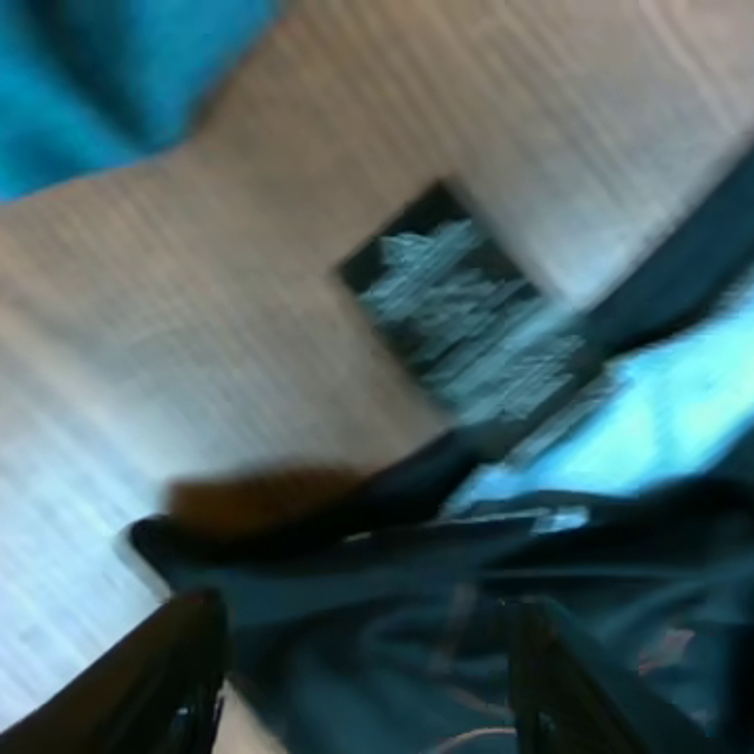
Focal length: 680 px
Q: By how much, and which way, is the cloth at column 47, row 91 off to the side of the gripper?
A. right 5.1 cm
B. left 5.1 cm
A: B. left 5.1 cm
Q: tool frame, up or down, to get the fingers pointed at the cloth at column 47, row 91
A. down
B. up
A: B. up
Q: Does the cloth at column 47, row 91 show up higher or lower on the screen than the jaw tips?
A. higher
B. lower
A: A. higher
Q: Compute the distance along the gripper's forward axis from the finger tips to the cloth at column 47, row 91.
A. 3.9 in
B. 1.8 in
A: B. 1.8 in
